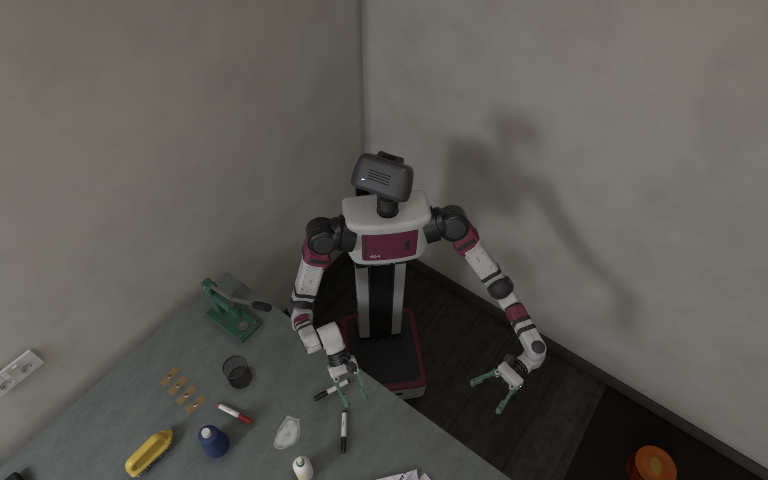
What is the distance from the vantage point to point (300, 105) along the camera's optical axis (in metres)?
1.991

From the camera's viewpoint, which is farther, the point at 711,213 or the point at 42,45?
the point at 711,213

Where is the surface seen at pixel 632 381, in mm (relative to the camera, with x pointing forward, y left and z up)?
(2462, -1230, -700)

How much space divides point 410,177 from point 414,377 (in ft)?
4.216

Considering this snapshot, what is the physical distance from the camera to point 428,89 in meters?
2.061

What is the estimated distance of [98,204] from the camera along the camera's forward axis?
1457 mm

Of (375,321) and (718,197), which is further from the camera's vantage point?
(375,321)

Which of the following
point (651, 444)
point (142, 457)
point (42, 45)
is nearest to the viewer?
point (42, 45)

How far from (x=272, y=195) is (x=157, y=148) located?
2.124ft

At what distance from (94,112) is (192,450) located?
1063mm

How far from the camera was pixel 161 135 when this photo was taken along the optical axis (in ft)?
4.982

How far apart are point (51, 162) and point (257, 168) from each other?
77.4 cm

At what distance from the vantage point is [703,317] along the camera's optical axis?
6.372 ft

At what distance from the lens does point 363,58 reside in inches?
85.70

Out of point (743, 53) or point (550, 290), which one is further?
point (550, 290)

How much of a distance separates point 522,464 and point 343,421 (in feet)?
3.748

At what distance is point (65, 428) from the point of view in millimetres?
1637

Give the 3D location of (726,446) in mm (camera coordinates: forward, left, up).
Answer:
(2325, -1600, -965)

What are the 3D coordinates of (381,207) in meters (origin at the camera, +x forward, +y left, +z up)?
(1.510, 0.008, 0.099)

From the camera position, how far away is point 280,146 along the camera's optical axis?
201.4cm

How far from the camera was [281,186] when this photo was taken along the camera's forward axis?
215.4 centimetres

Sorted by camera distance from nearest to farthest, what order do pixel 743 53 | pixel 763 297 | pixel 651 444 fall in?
1. pixel 743 53
2. pixel 763 297
3. pixel 651 444

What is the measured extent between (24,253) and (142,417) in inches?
26.06
